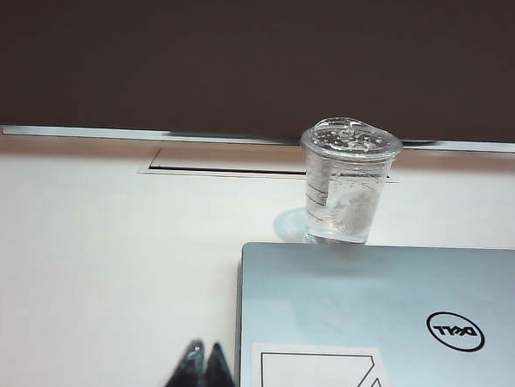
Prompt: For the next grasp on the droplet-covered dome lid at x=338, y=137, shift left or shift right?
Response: right

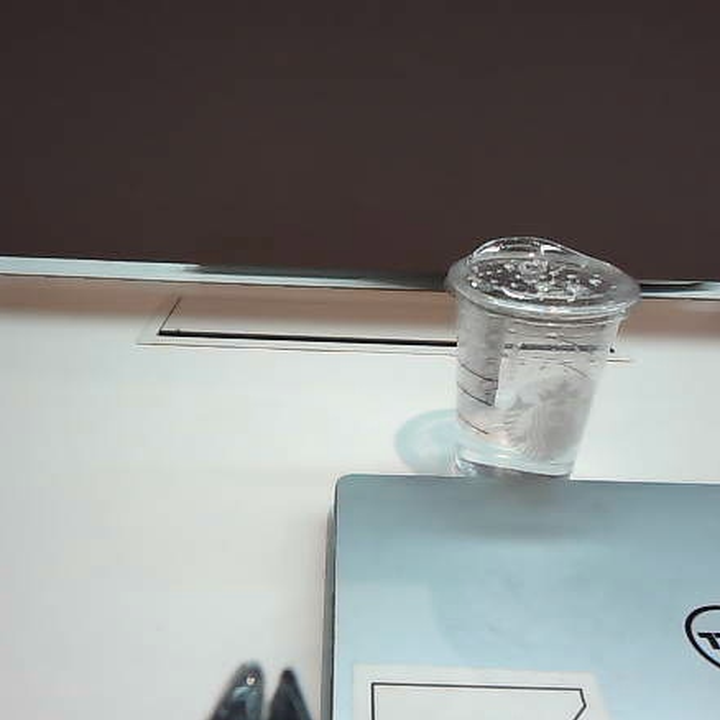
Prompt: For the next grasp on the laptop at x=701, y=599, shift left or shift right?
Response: right

